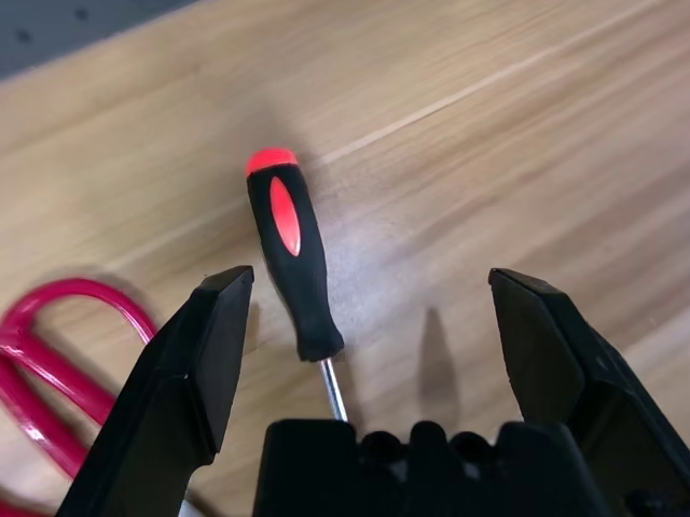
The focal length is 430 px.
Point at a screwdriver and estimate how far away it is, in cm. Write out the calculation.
Location: (292, 260)
Edges: (278, 291), (325, 279)
Apparent size = √((325 - 278)² + (291 - 279)²) = 49 px
Actual size ≈ 1.9 cm
Distance from the camera = focal length × actual size / apparent size = 430 × 1.9 / 49 = 16.7 cm
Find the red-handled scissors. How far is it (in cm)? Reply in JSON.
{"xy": [43, 365], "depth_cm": 16.2}
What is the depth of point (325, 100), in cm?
19.5
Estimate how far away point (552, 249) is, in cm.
18.6
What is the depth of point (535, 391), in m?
0.10
